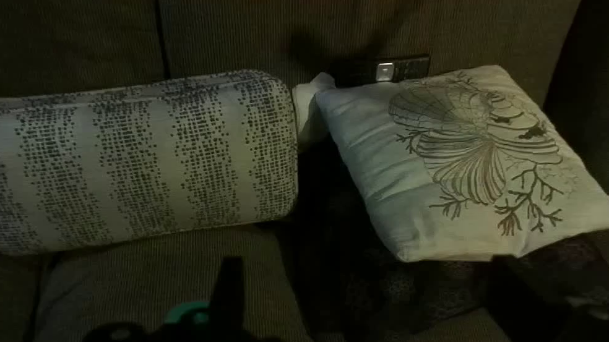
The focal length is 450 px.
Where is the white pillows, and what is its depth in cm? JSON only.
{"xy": [150, 161], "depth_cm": 75.8}
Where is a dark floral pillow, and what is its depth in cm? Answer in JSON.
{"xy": [398, 302], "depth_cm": 76.6}
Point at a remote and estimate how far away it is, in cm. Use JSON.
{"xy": [416, 68], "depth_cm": 92.0}
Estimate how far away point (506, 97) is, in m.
0.844
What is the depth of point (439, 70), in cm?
94.4
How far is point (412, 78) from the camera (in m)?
0.927
